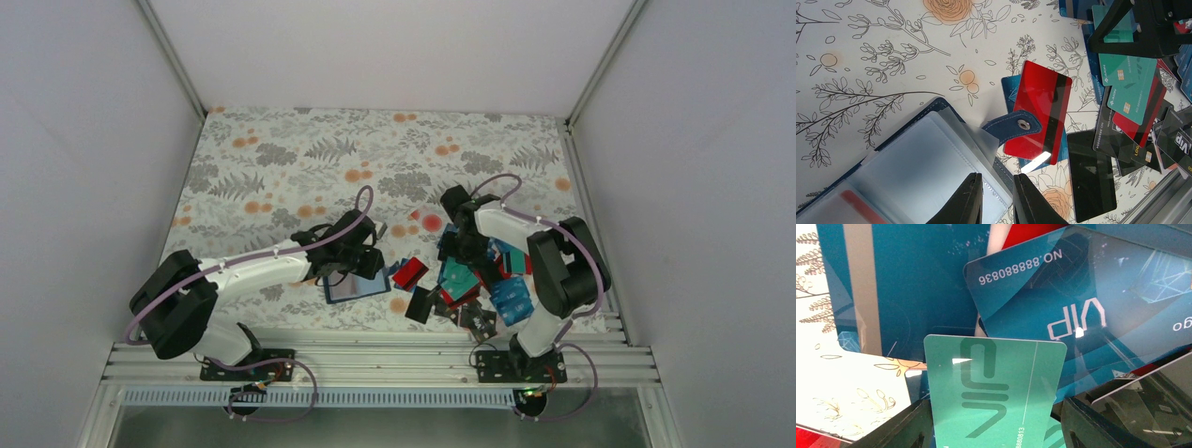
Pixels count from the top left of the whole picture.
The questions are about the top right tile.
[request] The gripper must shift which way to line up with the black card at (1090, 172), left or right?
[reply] Right.
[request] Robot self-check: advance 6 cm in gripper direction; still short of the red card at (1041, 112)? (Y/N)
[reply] Y.
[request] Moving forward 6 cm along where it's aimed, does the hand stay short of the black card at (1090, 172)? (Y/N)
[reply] Y.
